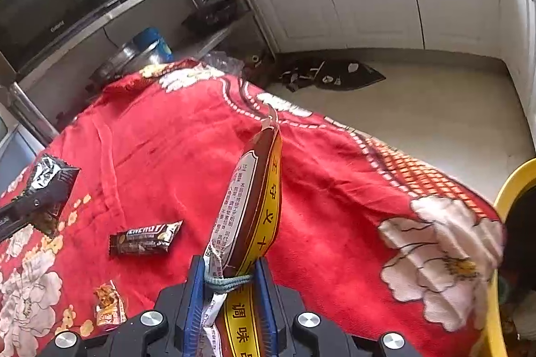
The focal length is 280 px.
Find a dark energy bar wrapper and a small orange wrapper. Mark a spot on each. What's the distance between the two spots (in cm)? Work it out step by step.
Dark energy bar wrapper: at (145, 239), depth ≈ 23.1 cm
Small orange wrapper: at (109, 305), depth ≈ 21.1 cm
Difference in the image plane ≈ 6.4 cm
Depth difference = 23.1 - 21.1 = 2.0 cm
Total distance = sqrt(difference in the image plane^2 + depth difference^2) = sqrt(6.4^2 + 2.0^2) = 6.7 cm
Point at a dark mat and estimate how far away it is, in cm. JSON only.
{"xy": [328, 73], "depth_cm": 128.4}
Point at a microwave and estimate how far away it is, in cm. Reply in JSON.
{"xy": [47, 3], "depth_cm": 56.2}
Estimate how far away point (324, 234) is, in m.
0.181
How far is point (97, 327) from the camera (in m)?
0.208
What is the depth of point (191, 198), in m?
0.255
